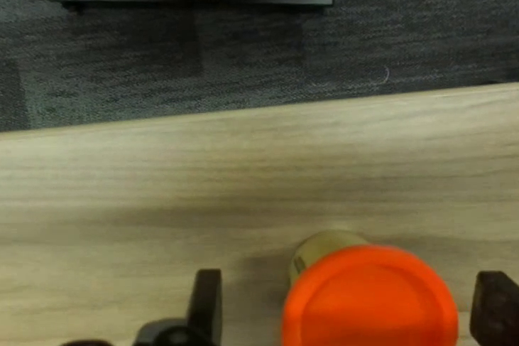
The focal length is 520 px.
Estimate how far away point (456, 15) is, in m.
1.236
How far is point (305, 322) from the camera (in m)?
0.153
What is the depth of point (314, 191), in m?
0.197
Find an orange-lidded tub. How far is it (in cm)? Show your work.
Location: (371, 324)
Edges: (283, 309), (457, 338)
Span in the image = √((457 − 283)² + (338 − 309)²) = 176 px
True span ≈ 5.1 cm
Distance = focal length × true span ÷ span in the image = 520 × 5.1 ÷ 176 = 15.1 cm
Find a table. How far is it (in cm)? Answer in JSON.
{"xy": [8, 245], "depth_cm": 19.6}
